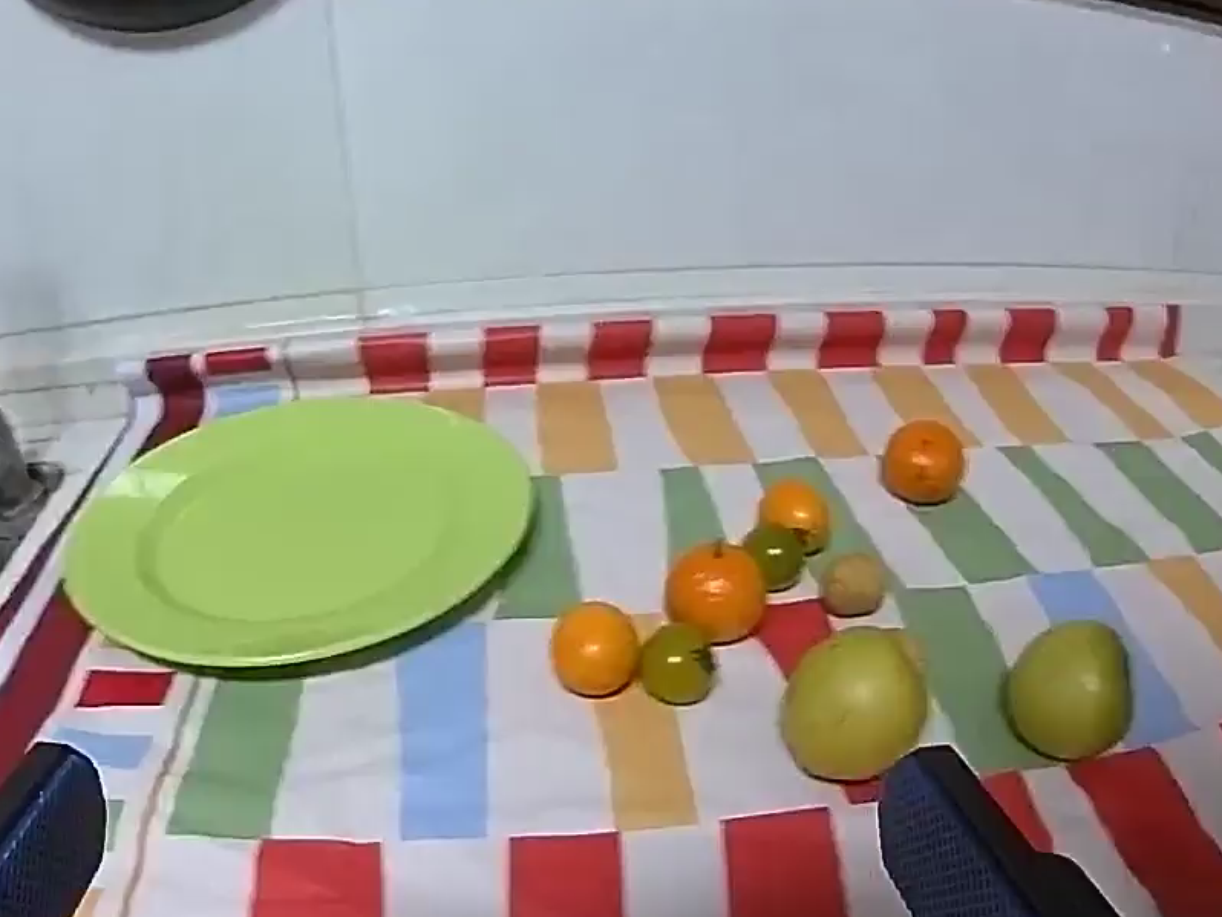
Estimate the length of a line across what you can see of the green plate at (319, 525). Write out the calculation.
True size ≈ 22.0 cm
Edges: (63, 583), (530, 482)
Apparent size = √((530 − 63)² + (583 − 482)²) = 478 px
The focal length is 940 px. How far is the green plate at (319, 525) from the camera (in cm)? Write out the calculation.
Distance = focal length × true size ÷ apparent size = 940 × 22.0 ÷ 478 = 43.3 cm
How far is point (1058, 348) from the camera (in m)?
0.56
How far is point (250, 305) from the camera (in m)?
0.57
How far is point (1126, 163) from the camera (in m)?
0.52
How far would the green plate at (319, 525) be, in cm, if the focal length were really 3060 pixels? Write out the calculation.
Distance = focal length × true size ÷ apparent size = 3060 × 22.0 ÷ 478 = 140.8 cm
